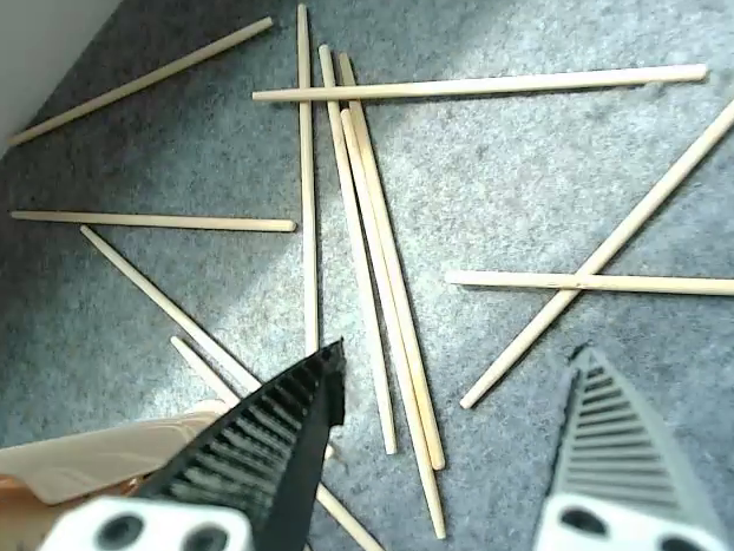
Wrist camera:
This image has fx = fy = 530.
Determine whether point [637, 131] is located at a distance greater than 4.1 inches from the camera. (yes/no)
Yes
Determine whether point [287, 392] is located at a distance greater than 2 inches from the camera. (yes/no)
Yes
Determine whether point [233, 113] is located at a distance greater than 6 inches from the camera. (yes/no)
Yes
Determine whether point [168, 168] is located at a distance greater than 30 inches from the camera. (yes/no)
No
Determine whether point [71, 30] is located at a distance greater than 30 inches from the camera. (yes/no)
No
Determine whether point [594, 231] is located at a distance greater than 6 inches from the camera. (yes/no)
Yes
